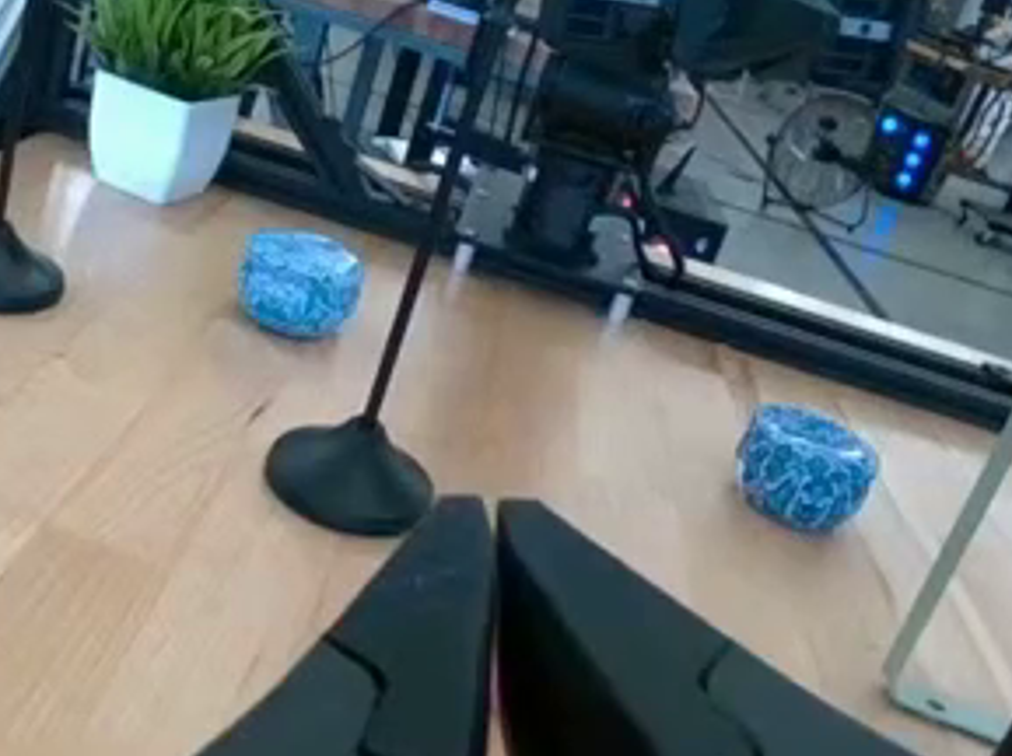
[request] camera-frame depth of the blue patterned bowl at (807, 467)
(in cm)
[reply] Around 51.8cm.
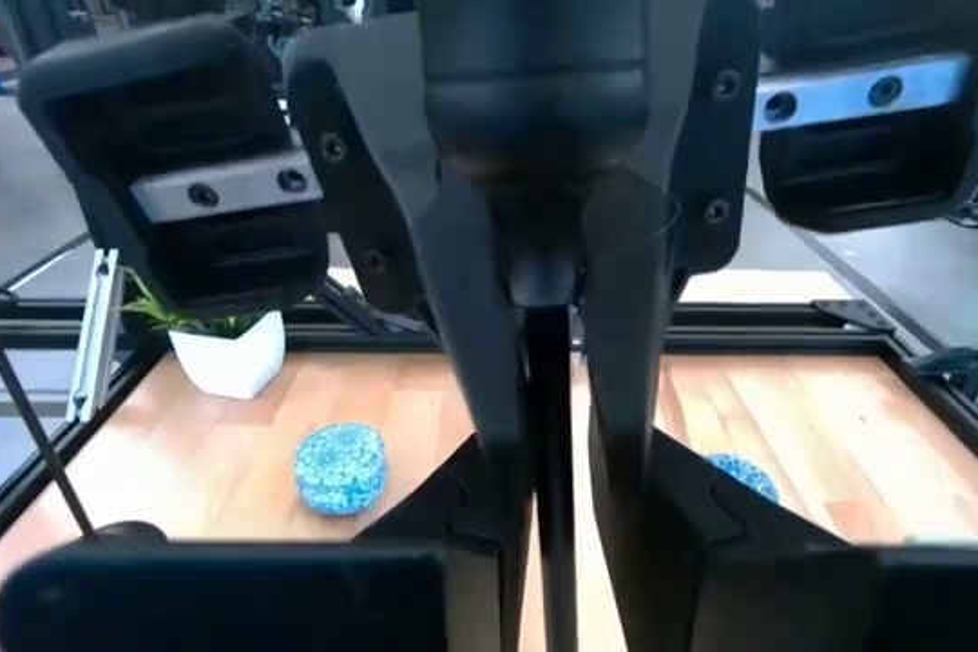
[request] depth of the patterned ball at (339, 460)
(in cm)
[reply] Around 39.6cm.
